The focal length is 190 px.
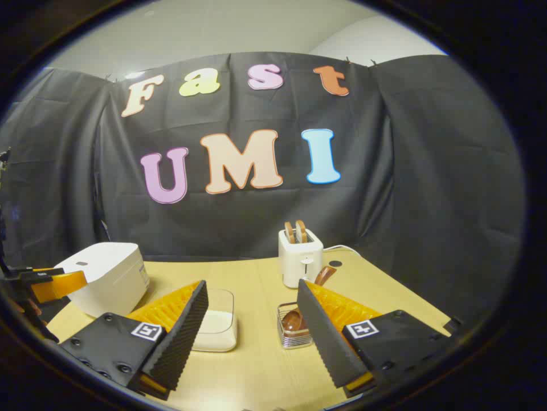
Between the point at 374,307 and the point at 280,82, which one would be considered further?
the point at 280,82

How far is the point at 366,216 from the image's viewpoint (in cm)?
89.0

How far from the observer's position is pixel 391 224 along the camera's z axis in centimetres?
89.4

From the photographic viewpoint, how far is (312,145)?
0.84m

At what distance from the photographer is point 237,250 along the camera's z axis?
0.87m

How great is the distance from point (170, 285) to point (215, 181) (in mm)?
545

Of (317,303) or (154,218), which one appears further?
(154,218)

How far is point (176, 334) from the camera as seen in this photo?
5.9 cm

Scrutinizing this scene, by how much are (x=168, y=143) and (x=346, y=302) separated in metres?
0.94

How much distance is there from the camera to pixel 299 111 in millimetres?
809

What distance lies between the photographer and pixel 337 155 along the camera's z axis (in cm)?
85.6

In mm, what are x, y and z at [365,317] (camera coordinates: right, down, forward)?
(57, 73, 77)

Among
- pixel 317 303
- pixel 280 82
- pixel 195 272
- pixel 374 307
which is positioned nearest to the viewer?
pixel 317 303

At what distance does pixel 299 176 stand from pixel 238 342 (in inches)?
30.86

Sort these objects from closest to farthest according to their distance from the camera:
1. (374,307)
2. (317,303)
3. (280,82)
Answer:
(317,303), (374,307), (280,82)

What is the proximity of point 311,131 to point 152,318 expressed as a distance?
3.100 feet

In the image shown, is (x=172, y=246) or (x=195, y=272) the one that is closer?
(x=195, y=272)

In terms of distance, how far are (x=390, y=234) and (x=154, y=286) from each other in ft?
3.90

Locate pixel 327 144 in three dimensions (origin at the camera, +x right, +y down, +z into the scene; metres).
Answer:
(0.280, -0.346, 0.846)

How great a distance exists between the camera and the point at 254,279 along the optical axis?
0.59 metres

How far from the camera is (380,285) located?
19.58 inches

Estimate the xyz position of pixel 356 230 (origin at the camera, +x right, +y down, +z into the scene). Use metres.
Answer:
(0.454, 0.152, 0.910)

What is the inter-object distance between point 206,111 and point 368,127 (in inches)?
33.97
